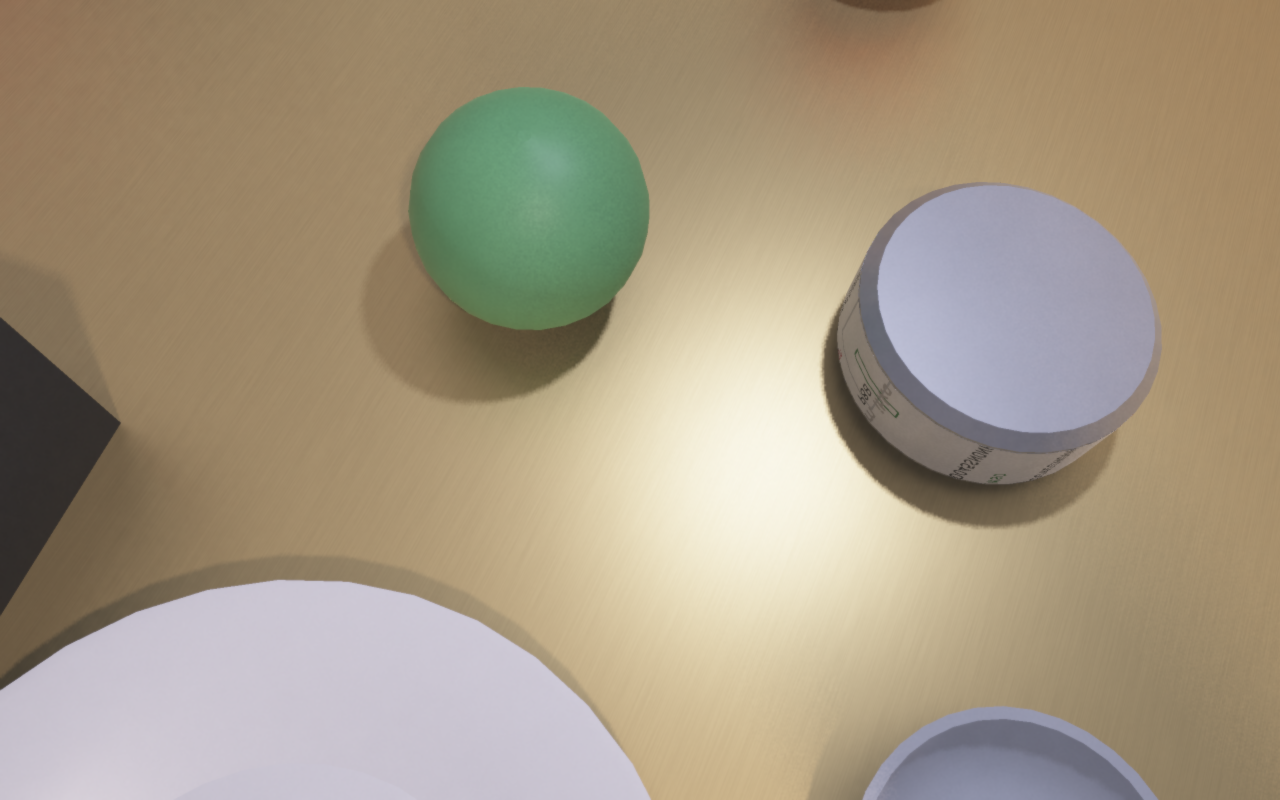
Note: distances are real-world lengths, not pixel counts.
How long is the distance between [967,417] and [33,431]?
0.24m

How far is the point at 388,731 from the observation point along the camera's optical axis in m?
0.25

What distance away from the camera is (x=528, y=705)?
0.25m

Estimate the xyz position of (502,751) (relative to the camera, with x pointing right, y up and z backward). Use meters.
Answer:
(-0.034, -0.086, -0.246)

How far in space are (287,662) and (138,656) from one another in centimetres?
3.5

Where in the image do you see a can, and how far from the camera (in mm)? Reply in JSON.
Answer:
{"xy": [997, 333], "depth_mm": 273}

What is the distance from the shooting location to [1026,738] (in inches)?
9.93

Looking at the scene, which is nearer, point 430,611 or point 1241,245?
point 430,611

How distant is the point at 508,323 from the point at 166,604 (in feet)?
0.36

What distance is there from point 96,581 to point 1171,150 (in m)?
0.36

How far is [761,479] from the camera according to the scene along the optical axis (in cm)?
29.0

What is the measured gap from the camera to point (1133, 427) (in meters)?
0.30

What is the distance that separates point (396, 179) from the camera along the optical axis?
323 millimetres

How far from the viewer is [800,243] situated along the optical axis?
1.056 ft

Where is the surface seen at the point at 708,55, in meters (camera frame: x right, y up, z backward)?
(0.024, 0.120, -0.350)

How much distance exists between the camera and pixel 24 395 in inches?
9.60

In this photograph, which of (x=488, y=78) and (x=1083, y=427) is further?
(x=488, y=78)

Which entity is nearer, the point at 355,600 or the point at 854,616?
the point at 355,600
